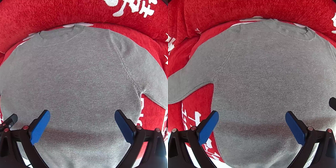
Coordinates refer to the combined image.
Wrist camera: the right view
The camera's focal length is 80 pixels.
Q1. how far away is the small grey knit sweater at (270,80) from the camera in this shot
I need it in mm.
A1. 160 millimetres

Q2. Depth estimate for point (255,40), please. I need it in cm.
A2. 18.1 centimetres

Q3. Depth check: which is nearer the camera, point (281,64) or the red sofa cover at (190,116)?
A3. point (281,64)

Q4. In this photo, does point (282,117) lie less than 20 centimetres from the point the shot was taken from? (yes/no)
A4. yes

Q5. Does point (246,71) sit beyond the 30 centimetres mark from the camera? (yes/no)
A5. no

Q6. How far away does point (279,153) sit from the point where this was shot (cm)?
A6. 11.7 centimetres

